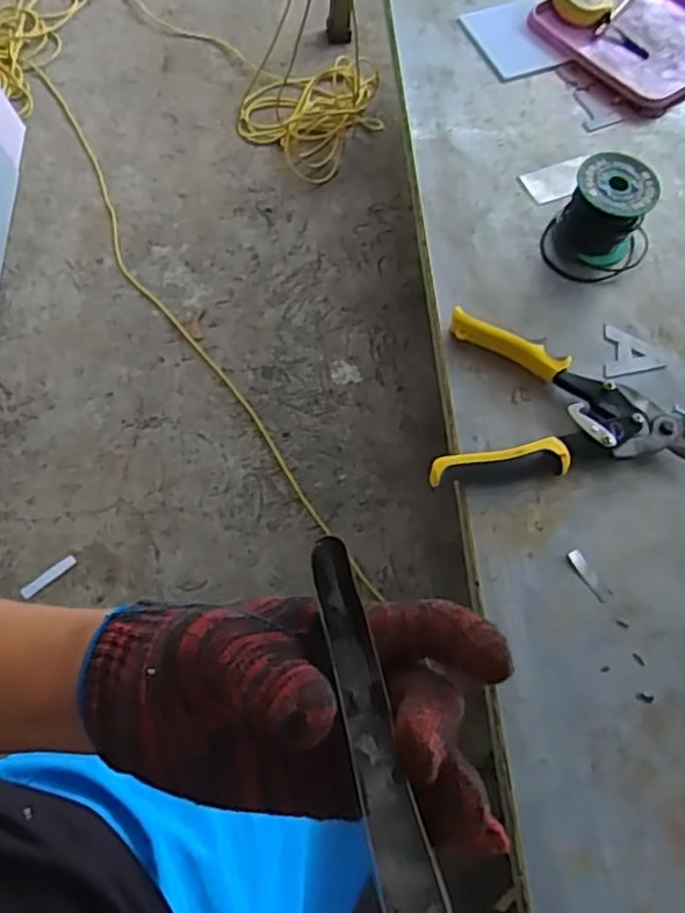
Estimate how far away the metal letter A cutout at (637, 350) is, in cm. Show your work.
Edge pixels: (603, 365), (667, 365)
True span: about 5.4 cm
Apparent span = 667 - 603 = 64 px
Focal length: about 730 px
Distance = focal length * true span / apparent span = 730 * 5.4 / 64 = 61.6 cm
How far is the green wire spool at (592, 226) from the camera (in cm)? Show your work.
Edge pixels: (639, 159), (572, 281)
True span: about 12.1 cm
Apparent span = sqrt((639 - 572)^2 + (281 - 159)^2) = 139 px
Distance = focal length * true span / apparent span = 730 * 12.1 / 139 = 63.5 cm
